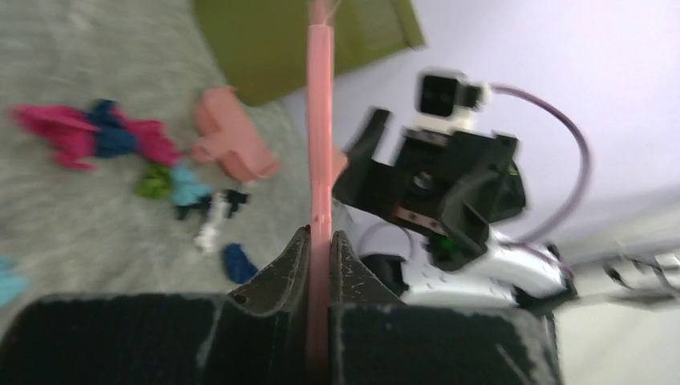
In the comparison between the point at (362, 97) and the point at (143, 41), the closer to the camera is the point at (143, 41).
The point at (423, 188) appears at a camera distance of 32.5 cm.
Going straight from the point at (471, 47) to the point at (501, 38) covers 5.2 cm.
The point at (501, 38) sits 62.9 cm from the camera.
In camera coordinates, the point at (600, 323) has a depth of 84.7 cm.
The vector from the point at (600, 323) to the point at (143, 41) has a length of 110.0 cm.
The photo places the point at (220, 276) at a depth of 40.0 cm.
